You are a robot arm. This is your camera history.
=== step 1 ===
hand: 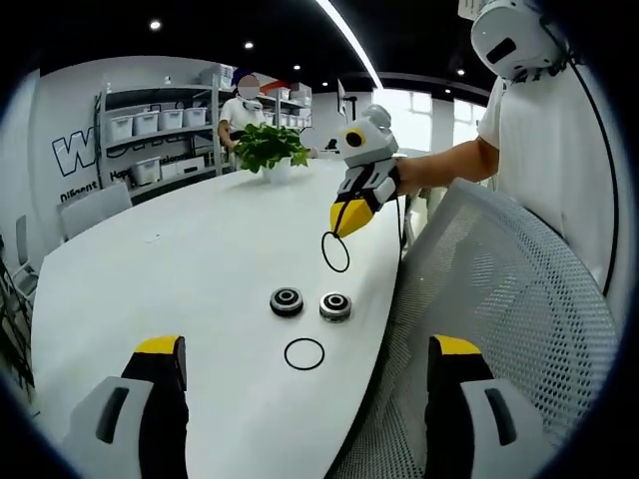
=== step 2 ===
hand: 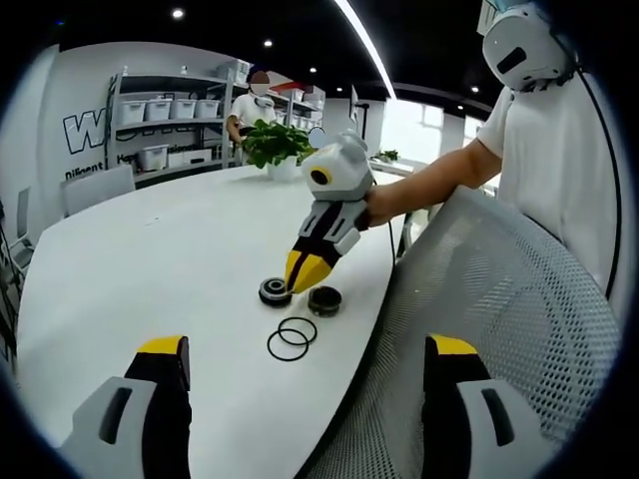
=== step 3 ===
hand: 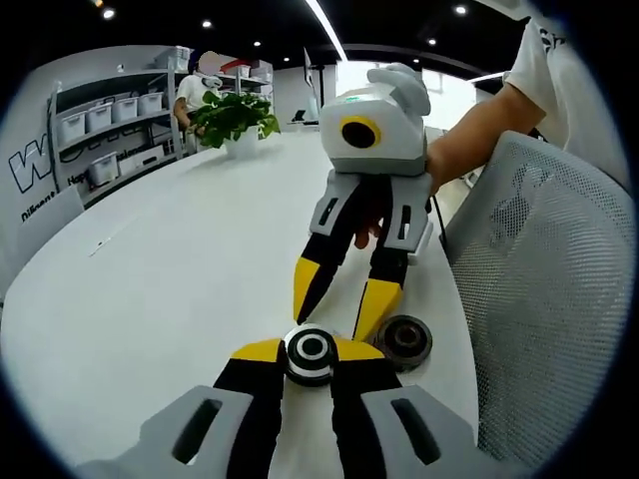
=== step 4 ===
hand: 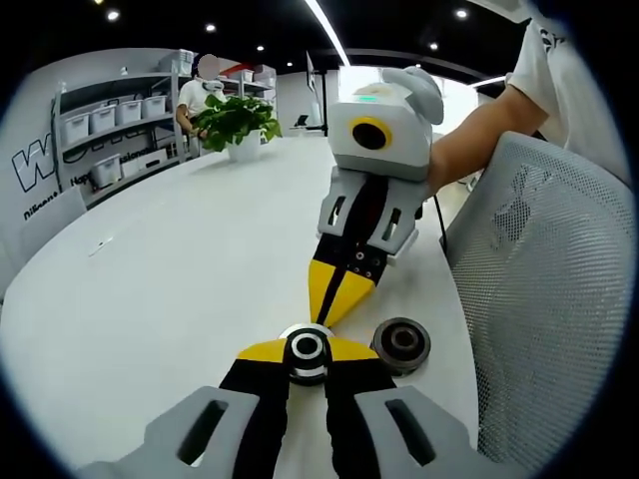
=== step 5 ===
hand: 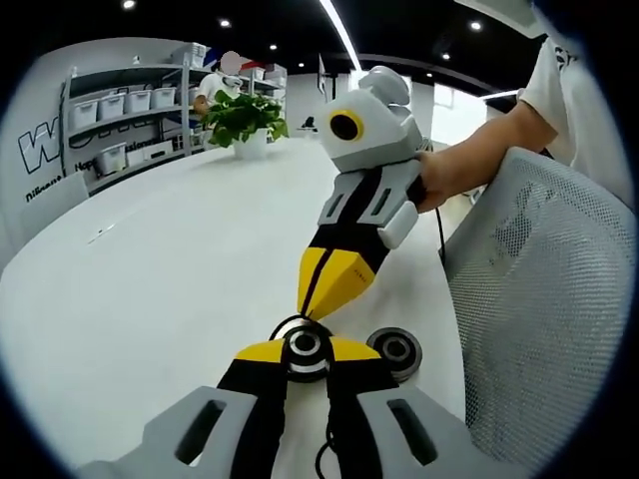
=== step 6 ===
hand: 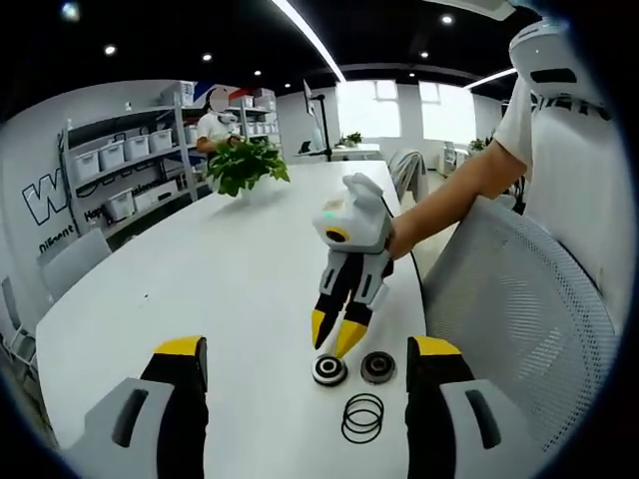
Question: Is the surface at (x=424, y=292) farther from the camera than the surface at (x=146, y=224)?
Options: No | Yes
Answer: No

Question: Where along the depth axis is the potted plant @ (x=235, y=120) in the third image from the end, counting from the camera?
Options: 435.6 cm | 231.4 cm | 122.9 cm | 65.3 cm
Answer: 65.3 cm

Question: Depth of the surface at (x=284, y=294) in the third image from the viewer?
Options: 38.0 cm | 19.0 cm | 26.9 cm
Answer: 19.0 cm

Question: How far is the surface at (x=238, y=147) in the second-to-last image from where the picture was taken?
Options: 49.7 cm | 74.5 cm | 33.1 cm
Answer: 74.5 cm

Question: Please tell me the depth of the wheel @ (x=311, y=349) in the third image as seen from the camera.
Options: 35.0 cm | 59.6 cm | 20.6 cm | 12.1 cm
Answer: 12.1 cm

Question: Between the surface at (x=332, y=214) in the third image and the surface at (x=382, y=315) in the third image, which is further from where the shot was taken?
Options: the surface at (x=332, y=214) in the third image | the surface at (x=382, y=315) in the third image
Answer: the surface at (x=332, y=214) in the third image

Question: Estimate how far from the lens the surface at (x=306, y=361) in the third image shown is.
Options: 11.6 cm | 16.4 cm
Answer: 11.6 cm

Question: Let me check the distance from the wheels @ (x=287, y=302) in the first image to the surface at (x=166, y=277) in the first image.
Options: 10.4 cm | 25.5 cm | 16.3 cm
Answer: 25.5 cm

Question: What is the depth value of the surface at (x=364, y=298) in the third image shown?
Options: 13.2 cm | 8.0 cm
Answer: 13.2 cm

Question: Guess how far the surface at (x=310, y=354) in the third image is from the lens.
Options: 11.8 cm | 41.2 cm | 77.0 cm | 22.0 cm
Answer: 11.8 cm

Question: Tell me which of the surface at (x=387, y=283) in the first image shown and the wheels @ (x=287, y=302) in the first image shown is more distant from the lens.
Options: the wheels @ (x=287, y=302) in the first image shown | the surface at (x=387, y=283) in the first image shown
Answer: the surface at (x=387, y=283) in the first image shown

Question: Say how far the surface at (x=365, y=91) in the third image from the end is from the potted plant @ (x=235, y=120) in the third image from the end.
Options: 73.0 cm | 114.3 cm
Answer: 73.0 cm

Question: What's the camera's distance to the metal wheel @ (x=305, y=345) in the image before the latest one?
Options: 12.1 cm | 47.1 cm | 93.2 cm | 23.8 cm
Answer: 12.1 cm

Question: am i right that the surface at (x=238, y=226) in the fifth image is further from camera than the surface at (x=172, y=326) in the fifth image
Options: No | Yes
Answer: Yes

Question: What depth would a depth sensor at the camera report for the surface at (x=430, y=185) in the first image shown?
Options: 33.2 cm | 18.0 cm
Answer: 33.2 cm

